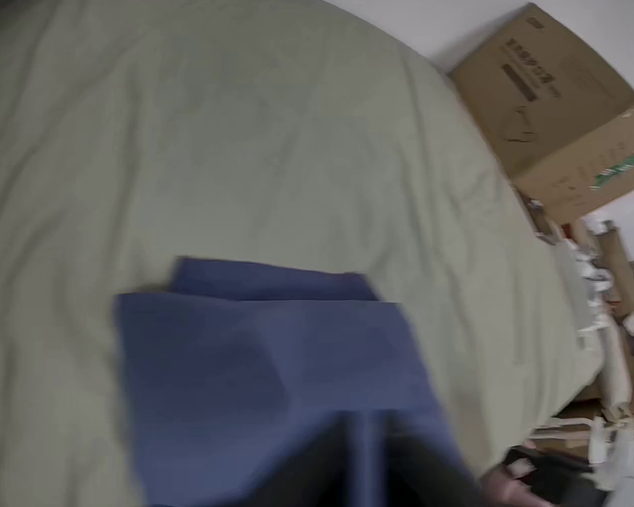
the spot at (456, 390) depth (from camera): 10.2 inches.
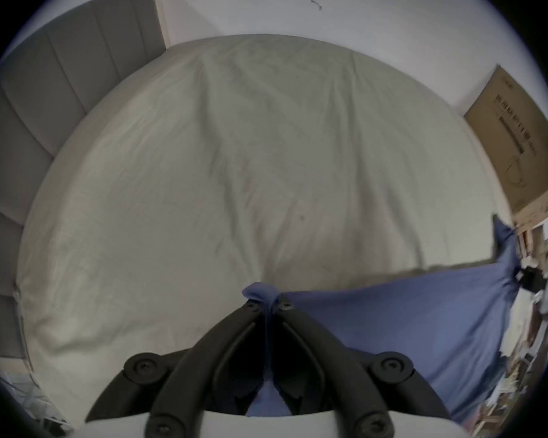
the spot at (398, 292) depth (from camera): 5.4 inches.
